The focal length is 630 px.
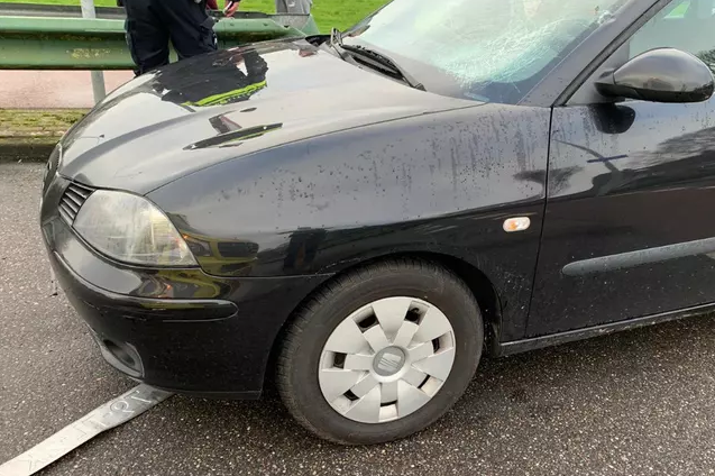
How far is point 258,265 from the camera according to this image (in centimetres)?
169

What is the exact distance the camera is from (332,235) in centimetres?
170

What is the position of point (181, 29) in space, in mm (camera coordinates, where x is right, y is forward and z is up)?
(-1114, 4089, 1318)

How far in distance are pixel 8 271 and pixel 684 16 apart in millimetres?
3028

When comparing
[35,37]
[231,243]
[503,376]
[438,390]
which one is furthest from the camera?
[35,37]

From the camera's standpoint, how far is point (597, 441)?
2.13 meters

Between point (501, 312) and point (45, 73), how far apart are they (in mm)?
6282

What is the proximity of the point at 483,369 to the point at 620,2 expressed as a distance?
1.40 meters

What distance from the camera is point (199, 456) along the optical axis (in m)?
2.04

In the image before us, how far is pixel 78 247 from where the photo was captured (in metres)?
1.85

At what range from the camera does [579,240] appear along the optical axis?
1.98 metres

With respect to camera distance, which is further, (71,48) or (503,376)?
(71,48)

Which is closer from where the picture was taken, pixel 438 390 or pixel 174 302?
pixel 174 302

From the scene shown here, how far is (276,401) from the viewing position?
230 centimetres

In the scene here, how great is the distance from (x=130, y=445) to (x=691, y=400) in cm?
201

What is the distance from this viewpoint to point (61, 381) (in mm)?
2339

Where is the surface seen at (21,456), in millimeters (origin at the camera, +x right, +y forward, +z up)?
(-1041, 2000, -679)

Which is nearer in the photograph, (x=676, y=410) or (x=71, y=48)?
(x=676, y=410)

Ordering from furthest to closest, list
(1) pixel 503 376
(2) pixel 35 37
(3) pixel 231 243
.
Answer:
(2) pixel 35 37 > (1) pixel 503 376 > (3) pixel 231 243

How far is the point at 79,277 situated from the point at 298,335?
63 cm

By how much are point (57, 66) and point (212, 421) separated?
3322 millimetres

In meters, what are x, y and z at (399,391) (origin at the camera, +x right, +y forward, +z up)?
(0.13, 2.02, -0.49)

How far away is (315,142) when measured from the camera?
1777mm
